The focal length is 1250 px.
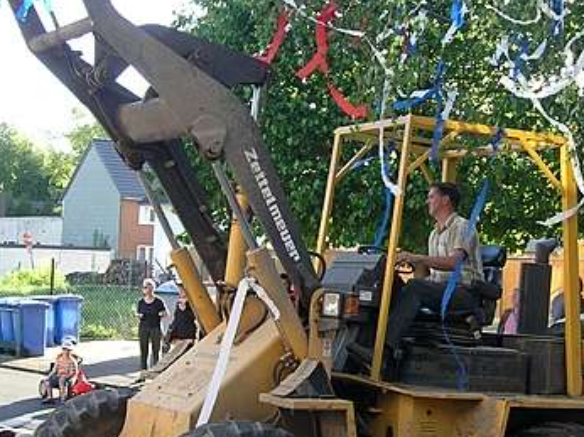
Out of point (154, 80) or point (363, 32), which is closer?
point (154, 80)

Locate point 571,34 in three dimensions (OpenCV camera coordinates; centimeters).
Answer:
(204, -134, 898)

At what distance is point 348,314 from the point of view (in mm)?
7104

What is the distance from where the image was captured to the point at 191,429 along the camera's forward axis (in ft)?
22.1

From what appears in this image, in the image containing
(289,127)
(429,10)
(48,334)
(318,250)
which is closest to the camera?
(318,250)

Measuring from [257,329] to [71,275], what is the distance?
150 feet

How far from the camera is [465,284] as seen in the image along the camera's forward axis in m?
7.62

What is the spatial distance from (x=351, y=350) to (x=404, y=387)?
1.24 feet

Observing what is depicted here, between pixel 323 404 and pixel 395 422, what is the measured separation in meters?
0.64

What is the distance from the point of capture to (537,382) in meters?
7.82

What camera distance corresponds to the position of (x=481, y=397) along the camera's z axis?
23.8 ft

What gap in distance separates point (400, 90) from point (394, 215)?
240 centimetres

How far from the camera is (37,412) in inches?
661

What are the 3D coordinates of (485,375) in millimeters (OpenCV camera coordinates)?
(1186, 965, 7617)

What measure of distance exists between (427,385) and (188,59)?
237 cm

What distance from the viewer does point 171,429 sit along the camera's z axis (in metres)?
6.89

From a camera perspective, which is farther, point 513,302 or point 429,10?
point 429,10

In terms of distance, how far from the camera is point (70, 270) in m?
56.8

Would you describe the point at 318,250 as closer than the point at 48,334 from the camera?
Yes

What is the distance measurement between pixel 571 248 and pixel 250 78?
2342mm

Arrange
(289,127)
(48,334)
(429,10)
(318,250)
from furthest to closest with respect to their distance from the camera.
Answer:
(48,334) > (289,127) > (429,10) > (318,250)

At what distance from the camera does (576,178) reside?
25.2 feet

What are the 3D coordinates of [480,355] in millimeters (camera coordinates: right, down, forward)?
(1156, 841, 7622)
